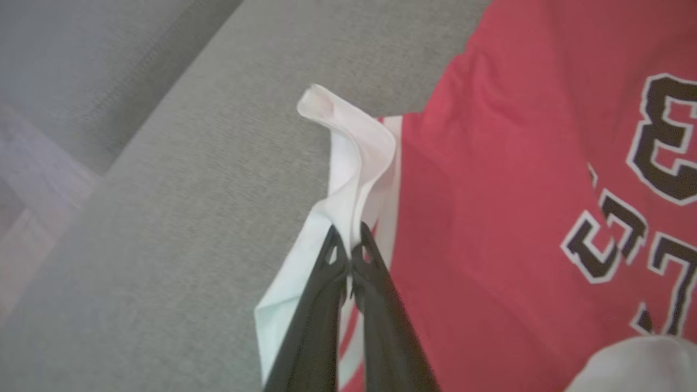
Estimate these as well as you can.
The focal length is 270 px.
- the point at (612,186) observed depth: 0.126 m.
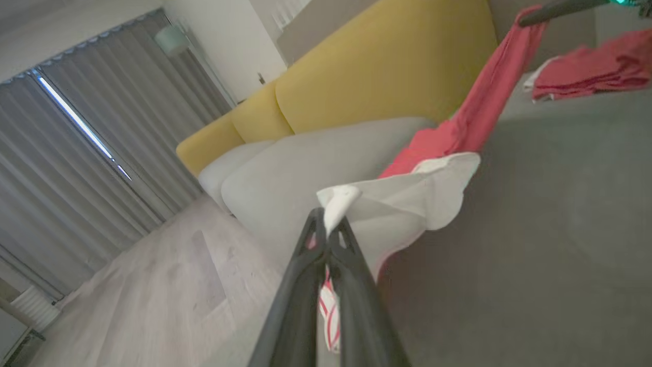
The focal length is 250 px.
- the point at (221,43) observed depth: 2.343 m.
